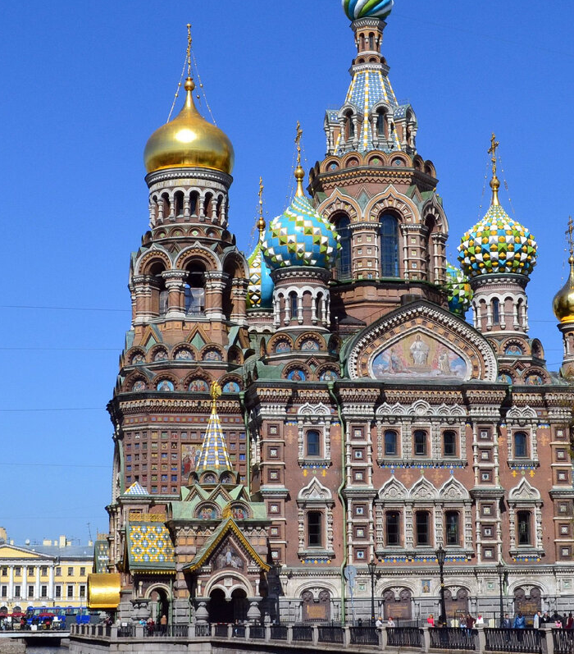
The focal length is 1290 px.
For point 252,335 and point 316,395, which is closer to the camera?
point 316,395

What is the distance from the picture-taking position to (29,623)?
77.1m

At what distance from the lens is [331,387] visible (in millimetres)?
48274

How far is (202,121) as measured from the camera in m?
56.4

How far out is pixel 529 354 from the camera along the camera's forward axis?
51631 millimetres

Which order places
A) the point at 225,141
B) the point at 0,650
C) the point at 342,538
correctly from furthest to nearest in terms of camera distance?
the point at 225,141 > the point at 342,538 > the point at 0,650

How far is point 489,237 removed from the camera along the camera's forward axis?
53.2 meters

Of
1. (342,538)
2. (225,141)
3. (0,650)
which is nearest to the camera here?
(0,650)

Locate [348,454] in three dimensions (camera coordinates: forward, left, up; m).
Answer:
(47.77, -2.26, -4.70)

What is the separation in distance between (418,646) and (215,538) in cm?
1882

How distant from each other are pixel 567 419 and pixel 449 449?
16.3 feet

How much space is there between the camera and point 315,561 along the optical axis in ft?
155

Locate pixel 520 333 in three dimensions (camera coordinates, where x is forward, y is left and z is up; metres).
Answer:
(52.14, -9.46, -0.27)

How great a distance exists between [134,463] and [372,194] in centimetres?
1482

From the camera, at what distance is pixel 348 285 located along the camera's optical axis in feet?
176

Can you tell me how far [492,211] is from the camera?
54.5 m

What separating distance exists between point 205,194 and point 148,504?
13.8 m

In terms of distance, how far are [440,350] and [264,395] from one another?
715cm

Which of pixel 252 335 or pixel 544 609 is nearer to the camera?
pixel 544 609

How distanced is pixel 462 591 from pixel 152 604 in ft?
37.1

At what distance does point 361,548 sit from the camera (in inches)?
1855

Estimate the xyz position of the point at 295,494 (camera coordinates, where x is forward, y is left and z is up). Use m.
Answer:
(47.58, -0.32, -6.14)
